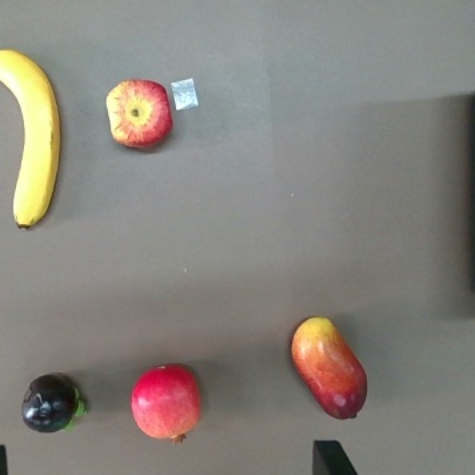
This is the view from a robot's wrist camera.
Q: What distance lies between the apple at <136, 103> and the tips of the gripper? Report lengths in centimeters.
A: 40.0 centimeters
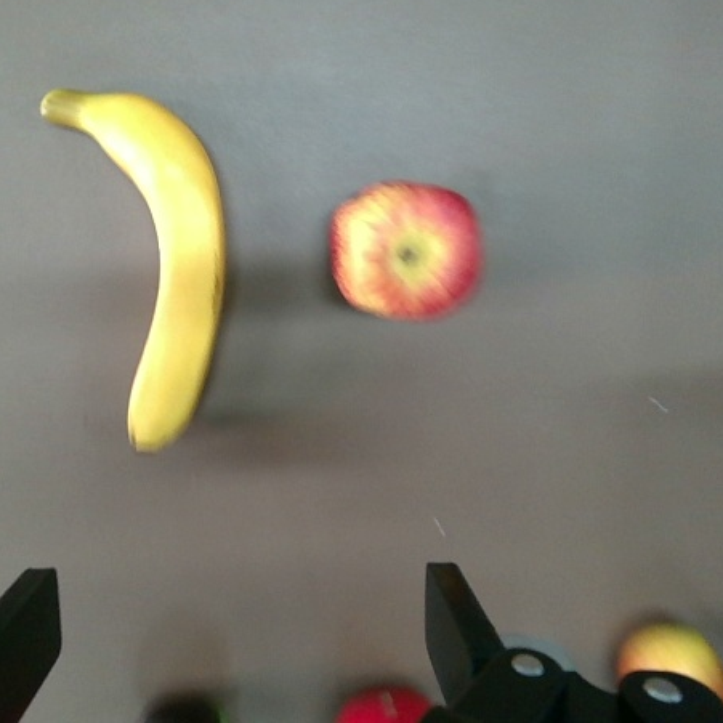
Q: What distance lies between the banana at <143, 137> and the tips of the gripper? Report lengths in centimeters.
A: 22.2 centimeters
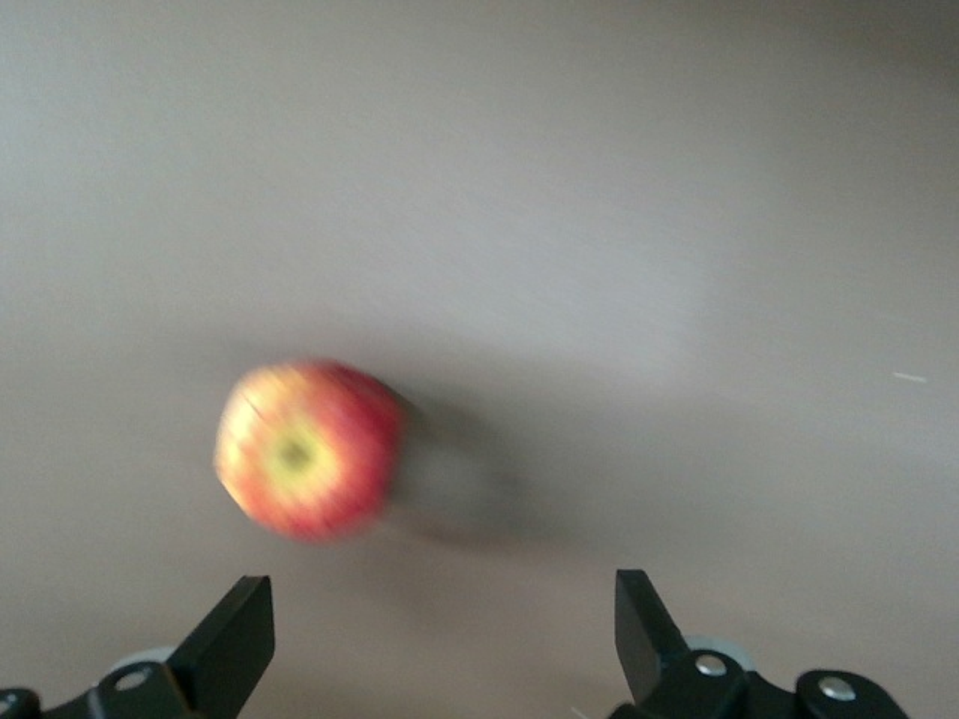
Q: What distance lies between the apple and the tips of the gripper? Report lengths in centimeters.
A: 8.1 centimeters
